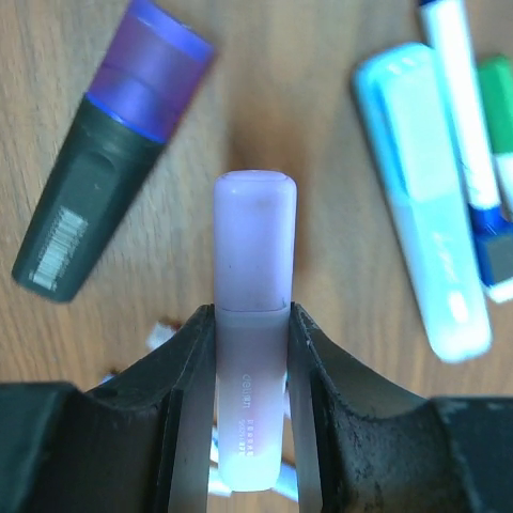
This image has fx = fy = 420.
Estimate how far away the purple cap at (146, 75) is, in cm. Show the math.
Physical size ≈ 3.2 cm
Edges: (122, 122), (176, 20)
Size in the image = √((176 − 122)² + (122 − 20)²) = 115 px
Depth = focal length × physical size ÷ size in the image = 420 × 3.2 ÷ 115 = 11.7 cm
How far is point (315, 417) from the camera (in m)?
0.072
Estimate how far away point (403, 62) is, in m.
0.118
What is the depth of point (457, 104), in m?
0.129
